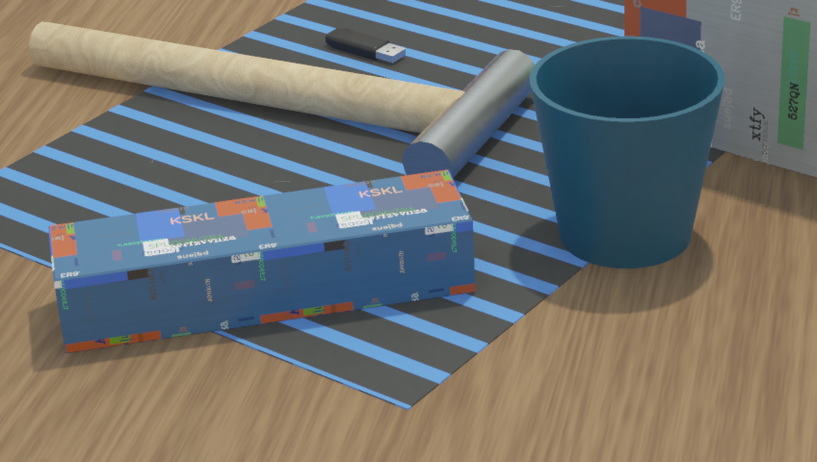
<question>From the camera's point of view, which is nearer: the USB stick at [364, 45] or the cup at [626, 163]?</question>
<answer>cup</answer>
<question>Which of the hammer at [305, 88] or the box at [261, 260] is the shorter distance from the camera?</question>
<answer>box</answer>
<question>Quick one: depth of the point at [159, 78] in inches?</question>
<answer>42.3</answer>
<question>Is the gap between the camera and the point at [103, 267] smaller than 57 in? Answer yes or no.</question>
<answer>yes</answer>
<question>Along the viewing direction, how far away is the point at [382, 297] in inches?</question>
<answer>34.9</answer>
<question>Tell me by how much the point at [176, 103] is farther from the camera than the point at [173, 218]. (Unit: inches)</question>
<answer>7.3</answer>
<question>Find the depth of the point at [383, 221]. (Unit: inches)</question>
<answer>34.5</answer>
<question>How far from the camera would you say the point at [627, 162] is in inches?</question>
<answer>34.2</answer>
